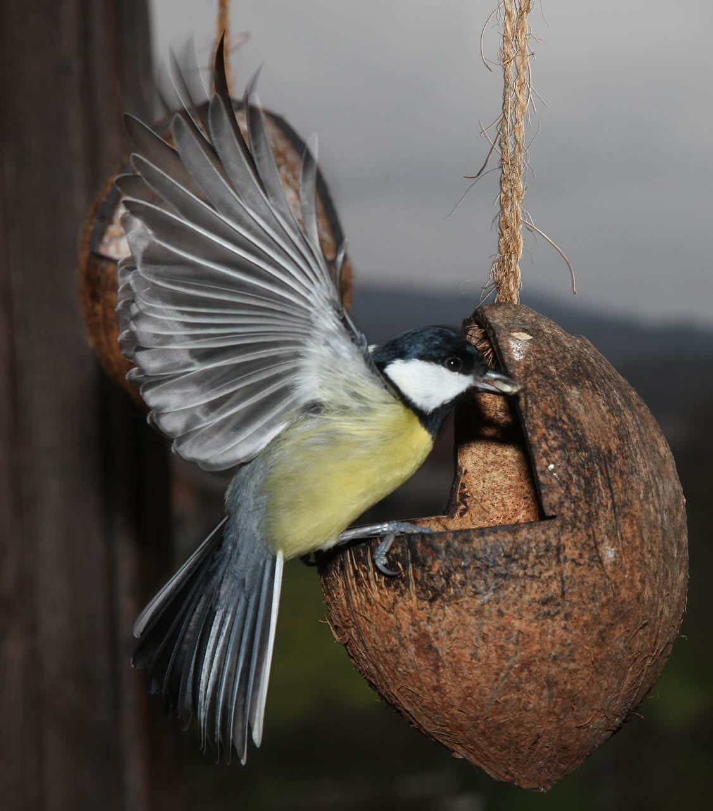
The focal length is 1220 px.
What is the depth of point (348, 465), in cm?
32.9
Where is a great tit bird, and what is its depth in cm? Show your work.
Position in the image: (257, 398)
Edge pixels: (223, 52), (257, 744)
Span in the image = sqrt((257 - 223)**2 + (744 - 52)**2) = 693 px
True span ~ 17.9 cm
Distance from the camera = focal length * true span / span in the image = 1220 * 17.9 / 693 = 31.5 cm
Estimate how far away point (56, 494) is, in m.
0.471
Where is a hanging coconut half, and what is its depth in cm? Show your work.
Position in the image: (530, 576)
Edge pixels: (472, 761), (592, 346)
Span in the image = sqrt((592 - 472)**2 + (761 - 346)**2) = 432 px
True span ~ 10.7 cm
Distance from the camera = focal length * true span / span in the image = 1220 * 10.7 / 432 = 30.2 cm
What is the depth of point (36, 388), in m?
0.471
